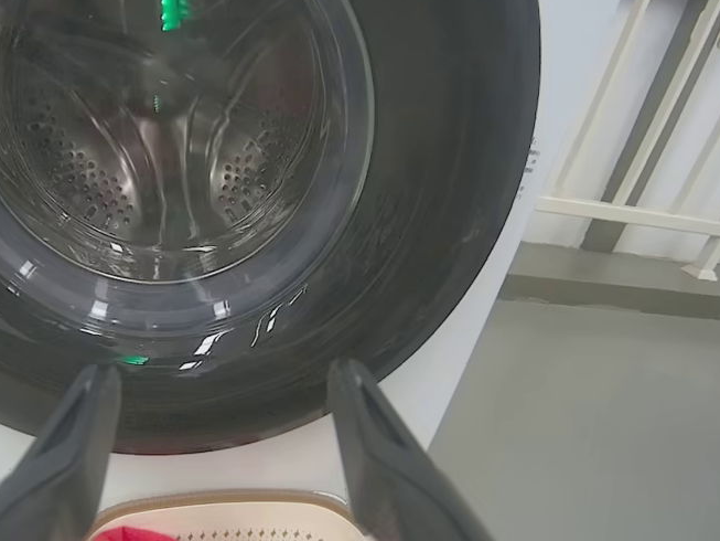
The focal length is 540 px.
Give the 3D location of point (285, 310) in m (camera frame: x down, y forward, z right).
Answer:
(0.032, 0.418, -0.057)

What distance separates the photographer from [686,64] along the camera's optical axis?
1.42m

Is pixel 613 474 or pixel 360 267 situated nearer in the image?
pixel 360 267

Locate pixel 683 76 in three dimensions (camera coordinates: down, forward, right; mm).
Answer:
(-443, 1435, 726)

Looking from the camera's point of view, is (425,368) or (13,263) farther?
(425,368)

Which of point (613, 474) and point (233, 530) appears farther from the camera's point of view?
point (613, 474)

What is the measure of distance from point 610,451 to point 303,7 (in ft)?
2.96

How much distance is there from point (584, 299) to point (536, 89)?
1.26 metres

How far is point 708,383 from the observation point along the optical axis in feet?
4.18

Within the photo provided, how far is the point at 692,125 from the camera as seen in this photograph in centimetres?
156.4

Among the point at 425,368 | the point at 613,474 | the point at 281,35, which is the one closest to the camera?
the point at 281,35

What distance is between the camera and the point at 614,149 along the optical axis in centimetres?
161.4

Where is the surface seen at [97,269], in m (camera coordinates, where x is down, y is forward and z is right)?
(-0.001, 0.397, -0.207)

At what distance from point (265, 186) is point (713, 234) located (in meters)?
1.62

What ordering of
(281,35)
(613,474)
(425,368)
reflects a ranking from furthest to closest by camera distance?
(613,474)
(425,368)
(281,35)

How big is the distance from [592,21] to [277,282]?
28.3 centimetres

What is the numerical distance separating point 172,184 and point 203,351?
13.2cm

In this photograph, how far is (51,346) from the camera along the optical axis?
1.184ft

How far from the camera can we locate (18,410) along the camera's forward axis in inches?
14.08

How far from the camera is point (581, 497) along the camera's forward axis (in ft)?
2.82

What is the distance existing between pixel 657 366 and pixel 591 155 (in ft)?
1.96

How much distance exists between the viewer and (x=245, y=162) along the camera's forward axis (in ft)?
1.29

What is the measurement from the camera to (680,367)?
52.00 inches
